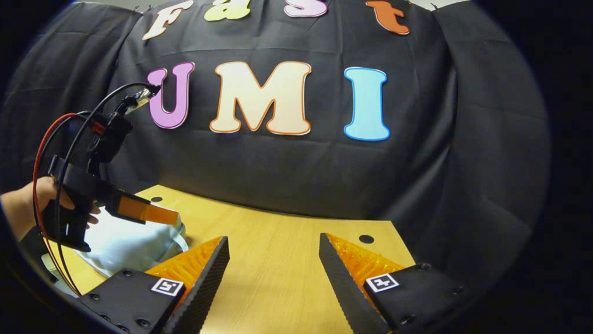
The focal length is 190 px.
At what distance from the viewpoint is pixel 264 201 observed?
718 mm

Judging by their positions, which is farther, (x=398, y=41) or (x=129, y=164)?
(x=129, y=164)

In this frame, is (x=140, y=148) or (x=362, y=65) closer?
(x=362, y=65)

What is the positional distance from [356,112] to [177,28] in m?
0.953

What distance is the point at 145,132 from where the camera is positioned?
0.632 metres

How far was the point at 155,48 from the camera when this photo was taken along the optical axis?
0.537m

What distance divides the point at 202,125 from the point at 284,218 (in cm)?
50.9

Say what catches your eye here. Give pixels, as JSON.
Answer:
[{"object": "black cable", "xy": [82, 128]}]

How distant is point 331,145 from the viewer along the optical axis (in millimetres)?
645

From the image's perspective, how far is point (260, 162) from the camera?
0.670 metres

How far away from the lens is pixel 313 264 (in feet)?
1.488

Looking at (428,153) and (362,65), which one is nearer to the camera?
(362,65)

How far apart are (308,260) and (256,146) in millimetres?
460

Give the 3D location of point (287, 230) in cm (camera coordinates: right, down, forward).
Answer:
(-2.5, 24.6, 61.0)

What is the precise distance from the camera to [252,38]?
0.559 m

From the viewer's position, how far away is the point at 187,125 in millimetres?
629

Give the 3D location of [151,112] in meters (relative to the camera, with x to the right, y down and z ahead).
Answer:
(-0.628, -0.267, 0.605)

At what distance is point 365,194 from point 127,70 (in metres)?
1.360
